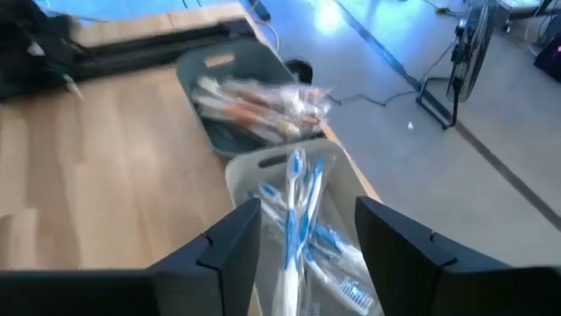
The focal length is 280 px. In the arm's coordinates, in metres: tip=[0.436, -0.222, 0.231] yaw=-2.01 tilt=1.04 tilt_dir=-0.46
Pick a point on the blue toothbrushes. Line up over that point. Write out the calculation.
Blue toothbrushes: at (292, 223)
Spot straight below the gripper: (289, 303)
Error right in the image ≈ 0.003 m
Error up in the image ≈ 0.074 m
Image right, in the arm's axes = (cos(yaw), sin(yaw)) = (cos(-2.01), sin(-2.01)) = (-0.425, -0.905)
Image up, in the arm's axes = (-sin(yaw), cos(yaw)) = (0.905, -0.425)
Move = error right × image right + error up × image up = 0.003 × (-0.425, -0.905) + 0.074 × (0.905, -0.425) = (0.066, -0.034) m
Goal = tip + move = (0.436, -0.222) + (0.066, -0.034) = (0.502, -0.256) m
Length of the move = √(0.066² + (-0.034)²) = 0.074 m
Lined up before the move (within 0.02 m)? 0.074 ≥ 0.02, so no
